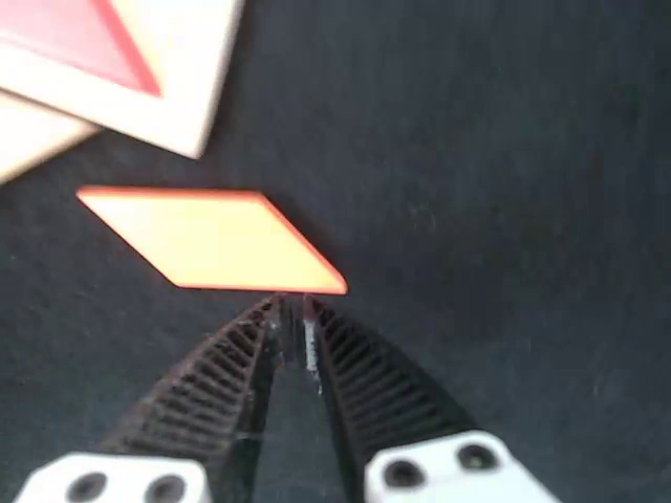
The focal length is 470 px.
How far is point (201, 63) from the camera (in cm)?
11.5
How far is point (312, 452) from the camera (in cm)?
16.8
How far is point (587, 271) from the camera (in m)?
0.14
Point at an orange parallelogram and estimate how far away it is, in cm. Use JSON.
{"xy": [211, 239], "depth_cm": 13.1}
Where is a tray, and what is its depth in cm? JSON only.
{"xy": [194, 100], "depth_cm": 11.7}
